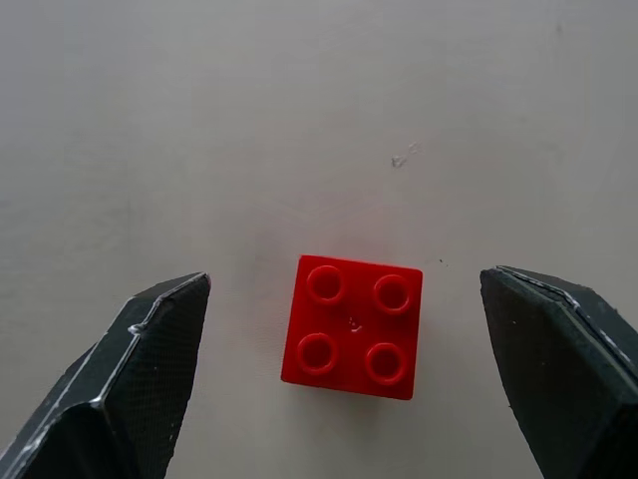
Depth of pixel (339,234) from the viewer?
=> 130 millimetres.
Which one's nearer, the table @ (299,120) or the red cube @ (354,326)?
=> The red cube.
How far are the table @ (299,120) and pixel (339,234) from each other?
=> 45 millimetres.
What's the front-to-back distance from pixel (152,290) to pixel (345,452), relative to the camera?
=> 28 millimetres.
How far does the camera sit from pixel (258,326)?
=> 117 millimetres.
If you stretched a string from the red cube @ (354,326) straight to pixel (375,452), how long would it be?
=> 38 millimetres.
